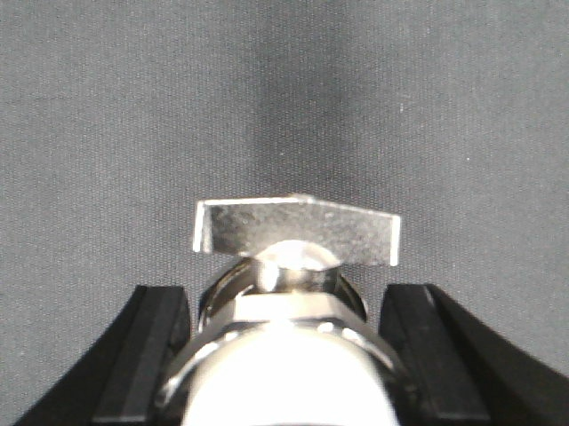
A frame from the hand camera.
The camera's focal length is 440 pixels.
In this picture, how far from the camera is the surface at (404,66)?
Approx. 270 mm
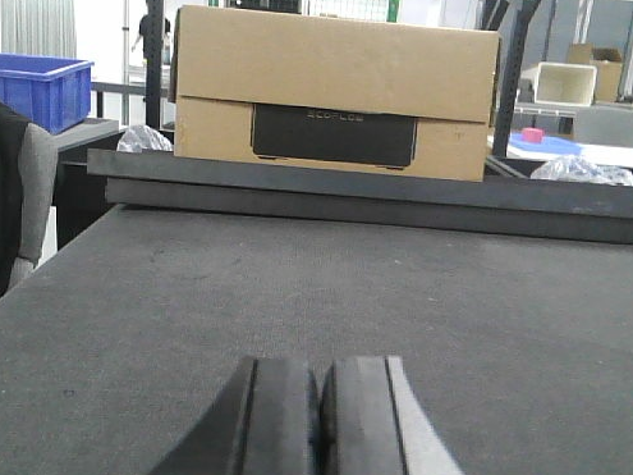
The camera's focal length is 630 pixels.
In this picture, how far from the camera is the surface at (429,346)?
Approx. 560 mm
